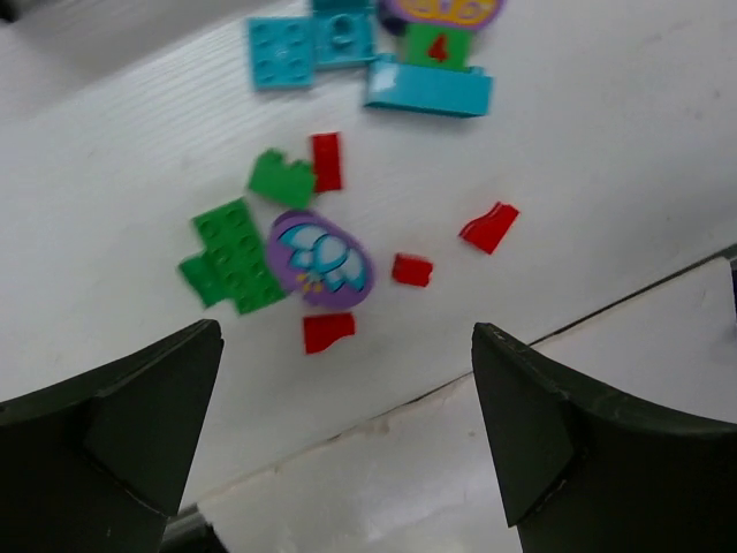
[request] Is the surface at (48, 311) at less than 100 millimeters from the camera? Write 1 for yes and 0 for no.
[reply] 0
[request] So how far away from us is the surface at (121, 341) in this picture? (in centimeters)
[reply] Approximately 27.4 centimeters
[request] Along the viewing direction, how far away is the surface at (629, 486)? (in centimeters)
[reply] Approximately 6.1 centimeters
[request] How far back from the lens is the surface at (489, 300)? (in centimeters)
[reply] Approximately 30.3 centimeters
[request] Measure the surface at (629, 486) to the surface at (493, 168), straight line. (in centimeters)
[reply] Approximately 24.2 centimeters
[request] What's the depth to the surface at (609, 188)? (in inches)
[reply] Approximately 11.5 inches
